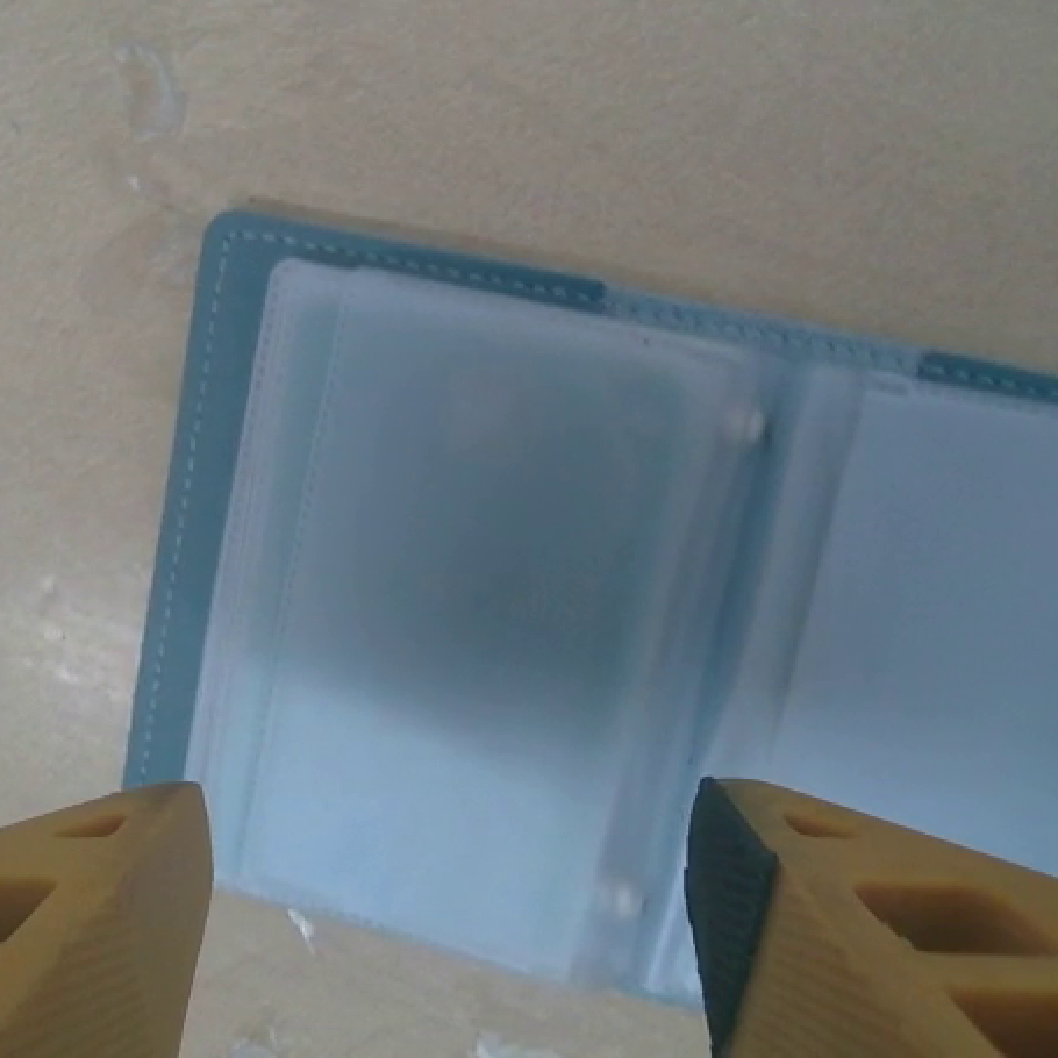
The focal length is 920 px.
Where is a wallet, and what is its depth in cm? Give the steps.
Position in the image: (533, 547)
Opposite edges: (618, 987), (752, 314)
Size in the image = √((752 − 618)² + (987 − 314)²) = 686 px
Actual size ≈ 10.4 cm
Distance = focal length × actual size ÷ size in the image = 920 × 10.4 ÷ 686 = 13.9 cm
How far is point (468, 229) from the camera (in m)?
0.132
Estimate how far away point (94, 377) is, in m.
0.143
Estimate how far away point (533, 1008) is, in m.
0.149
